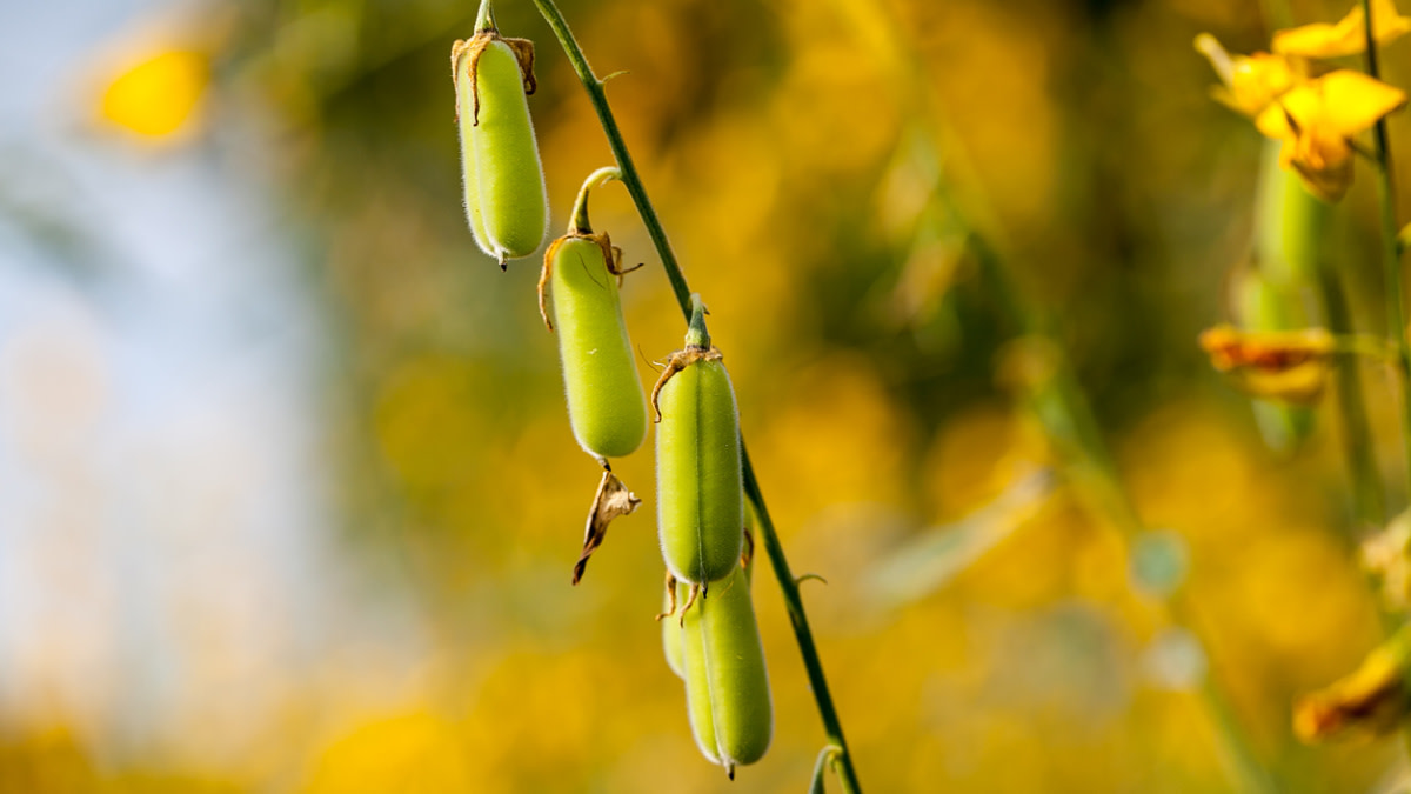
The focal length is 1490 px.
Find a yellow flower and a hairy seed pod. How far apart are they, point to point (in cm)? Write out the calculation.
Yellow flower: at (1326, 126), depth ≈ 22.1 cm
Hairy seed pod: at (593, 335), depth ≈ 21.5 cm
Gap in the image plane ≈ 11.2 cm
Depth gap = 22.1 − 21.5 = 0.6 cm
Straight-line distance = √(gap in the image plane² + depth gap²) = √(11.2² + 0.6²) = 11.2 cm
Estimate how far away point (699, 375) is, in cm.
20.1
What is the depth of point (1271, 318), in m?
0.283
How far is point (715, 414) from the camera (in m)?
0.200
